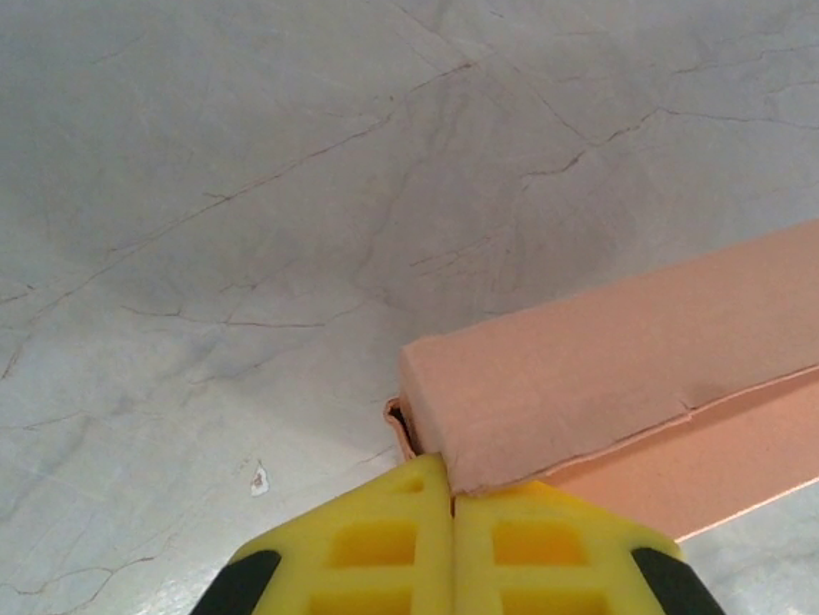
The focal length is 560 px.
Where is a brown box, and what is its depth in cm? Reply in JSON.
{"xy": [691, 391], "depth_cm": 8.7}
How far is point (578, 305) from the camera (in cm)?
10.8
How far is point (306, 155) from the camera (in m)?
0.186
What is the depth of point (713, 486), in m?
0.101
